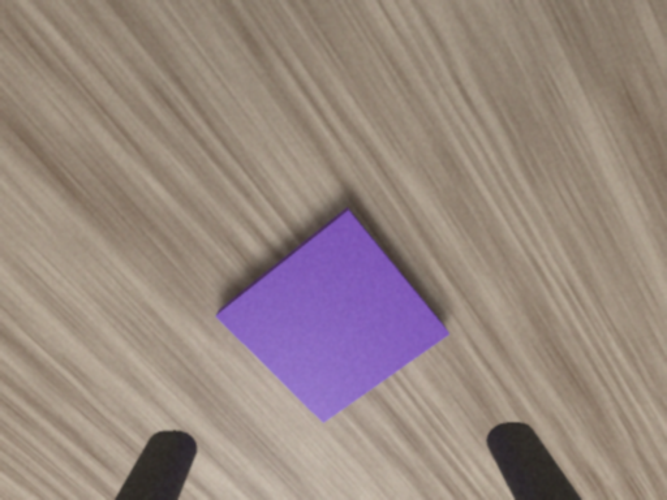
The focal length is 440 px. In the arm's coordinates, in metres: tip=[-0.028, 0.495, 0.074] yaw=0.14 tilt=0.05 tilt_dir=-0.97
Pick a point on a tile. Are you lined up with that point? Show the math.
Tile: at (332, 318)
Going straight down, the gripper lands at: (333, 330)
Offset right in the image ≈ 0.001 m
Offset up in the image ≈ 0.006 m
Image right, in the arm's axes = (cos(yaw), sin(yaw)) = (cos(0.14), sin(0.14)) = (0.990, 0.140)
Image up, in the arm's axes = (-sin(yaw), cos(yaw)) = (-0.140, 0.990)
Move = offset right × image right + offset up × image up = 0.001 × (0.990, 0.140) + 0.006 × (-0.140, 0.990) = (0.000, 0.006) m
New position = tip + move = (-0.028, 0.495) + (0.000, 0.006) = (-0.028, 0.501) m
Distance to move = √(0.000² + 0.006²) = 0.006 m
Lined up (within 0.02 m)? 0.006 < 0.02, so yes
